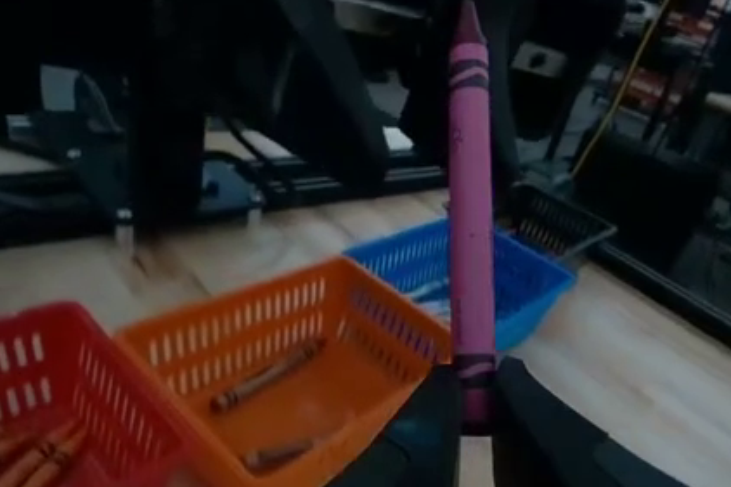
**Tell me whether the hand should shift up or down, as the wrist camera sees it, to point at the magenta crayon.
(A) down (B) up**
B

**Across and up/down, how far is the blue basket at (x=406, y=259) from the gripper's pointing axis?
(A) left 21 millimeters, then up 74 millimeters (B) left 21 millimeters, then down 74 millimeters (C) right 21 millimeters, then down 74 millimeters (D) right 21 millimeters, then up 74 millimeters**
B

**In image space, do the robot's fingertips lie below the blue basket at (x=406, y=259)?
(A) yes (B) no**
A

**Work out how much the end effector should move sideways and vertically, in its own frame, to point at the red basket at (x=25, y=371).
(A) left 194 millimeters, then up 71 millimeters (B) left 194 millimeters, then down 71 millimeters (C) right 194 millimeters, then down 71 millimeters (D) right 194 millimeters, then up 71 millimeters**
B

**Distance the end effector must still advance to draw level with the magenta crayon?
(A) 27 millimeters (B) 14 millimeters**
B

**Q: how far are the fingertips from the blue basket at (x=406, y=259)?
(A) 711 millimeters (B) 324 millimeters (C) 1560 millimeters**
B

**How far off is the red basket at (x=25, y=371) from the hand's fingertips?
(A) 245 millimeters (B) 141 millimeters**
A

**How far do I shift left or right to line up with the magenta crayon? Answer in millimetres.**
Left 1 millimeter

